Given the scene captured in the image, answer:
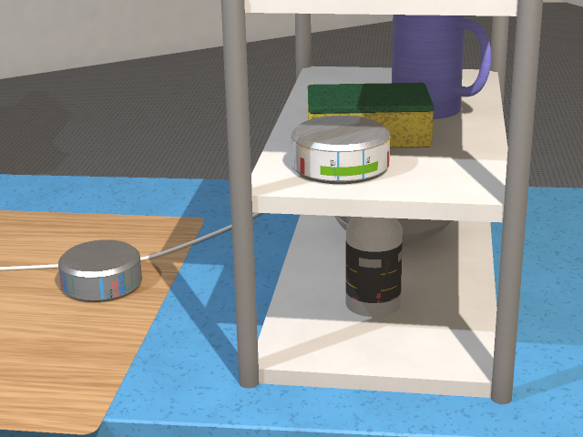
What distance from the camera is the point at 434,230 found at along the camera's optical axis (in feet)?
3.66

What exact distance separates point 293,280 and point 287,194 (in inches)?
9.27

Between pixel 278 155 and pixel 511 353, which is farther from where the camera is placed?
pixel 278 155

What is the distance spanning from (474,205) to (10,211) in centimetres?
67.7

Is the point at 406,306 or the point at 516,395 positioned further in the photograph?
the point at 406,306

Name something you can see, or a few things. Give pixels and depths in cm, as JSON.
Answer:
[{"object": "mug", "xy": [437, 57], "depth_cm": 100.1}]

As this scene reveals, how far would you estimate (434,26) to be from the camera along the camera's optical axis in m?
0.99

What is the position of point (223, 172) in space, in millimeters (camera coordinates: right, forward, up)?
(-209, 3218, 142)

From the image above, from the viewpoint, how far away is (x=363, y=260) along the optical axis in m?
0.98

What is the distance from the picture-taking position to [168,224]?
4.102 ft

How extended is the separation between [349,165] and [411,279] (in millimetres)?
248

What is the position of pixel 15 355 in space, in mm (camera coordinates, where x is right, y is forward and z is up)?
(-260, 982, -129)

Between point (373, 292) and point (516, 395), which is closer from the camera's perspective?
point (516, 395)

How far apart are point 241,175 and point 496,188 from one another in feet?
0.69

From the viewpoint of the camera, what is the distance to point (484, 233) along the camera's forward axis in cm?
117.5

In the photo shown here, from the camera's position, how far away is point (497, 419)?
874 millimetres

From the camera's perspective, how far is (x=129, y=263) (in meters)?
1.08

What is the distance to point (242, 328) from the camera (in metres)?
0.90
